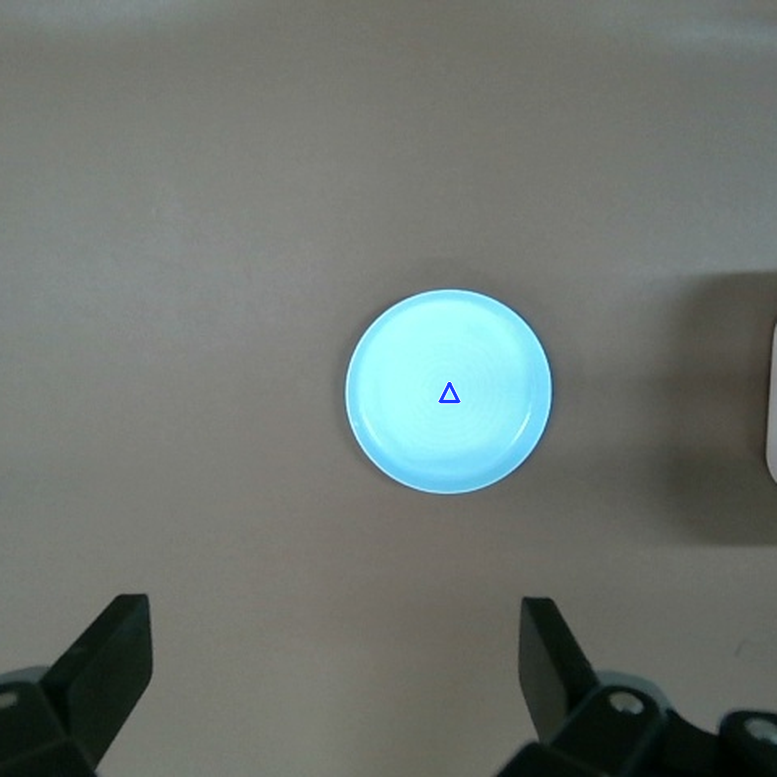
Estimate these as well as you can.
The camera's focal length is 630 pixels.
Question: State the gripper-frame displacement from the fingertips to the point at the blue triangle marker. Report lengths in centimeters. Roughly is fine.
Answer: 8 centimetres to the right, 3 centimetres up, 42 centimetres forward

